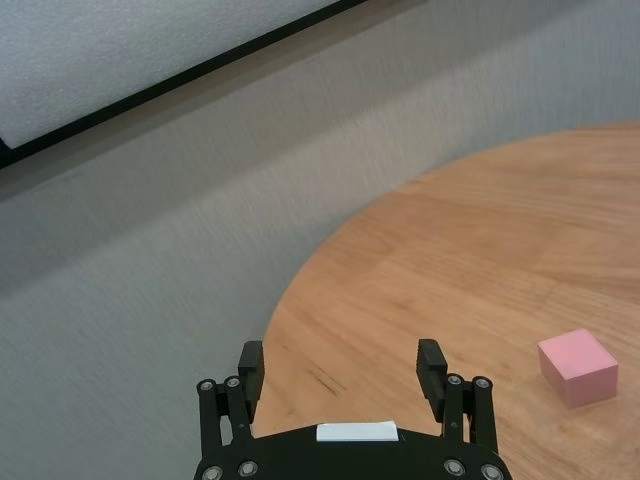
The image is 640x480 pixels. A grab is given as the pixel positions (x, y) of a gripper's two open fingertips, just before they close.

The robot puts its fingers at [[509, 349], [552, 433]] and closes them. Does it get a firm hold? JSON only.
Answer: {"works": false, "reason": "slips"}

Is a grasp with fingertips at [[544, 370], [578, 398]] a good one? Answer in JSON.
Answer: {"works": false, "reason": "too_narrow"}

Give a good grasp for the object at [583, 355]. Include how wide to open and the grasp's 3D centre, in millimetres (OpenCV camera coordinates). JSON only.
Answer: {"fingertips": [[534, 389], [620, 363]], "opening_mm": 53, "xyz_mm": [166, 84, 246]}

